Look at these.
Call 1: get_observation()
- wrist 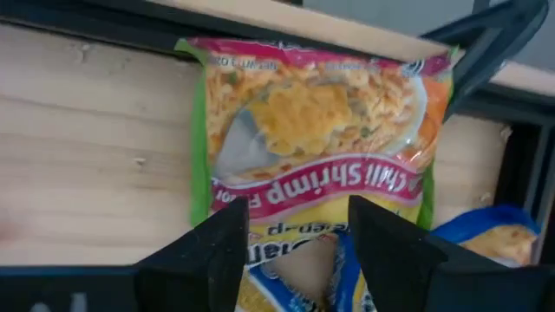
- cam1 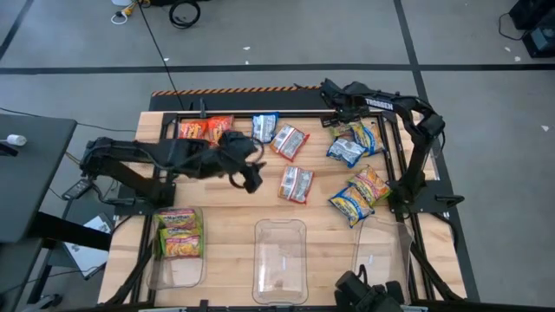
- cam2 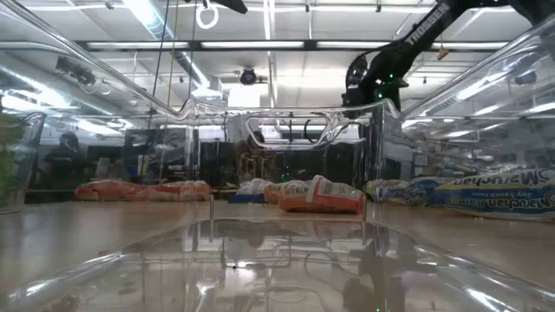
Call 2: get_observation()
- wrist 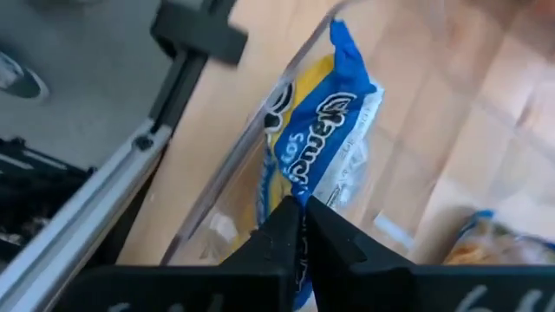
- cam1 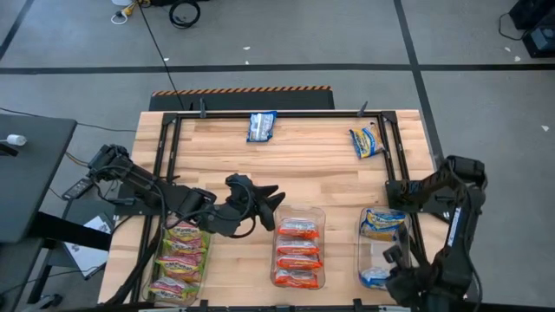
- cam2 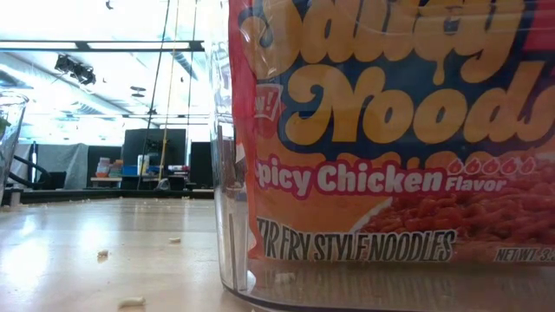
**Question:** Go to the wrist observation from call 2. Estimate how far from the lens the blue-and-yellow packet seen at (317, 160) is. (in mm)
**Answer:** Approximately 106 mm.

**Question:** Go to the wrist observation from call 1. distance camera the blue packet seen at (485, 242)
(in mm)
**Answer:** Somewhere near 146 mm.

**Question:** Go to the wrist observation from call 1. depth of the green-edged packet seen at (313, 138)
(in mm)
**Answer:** About 115 mm.

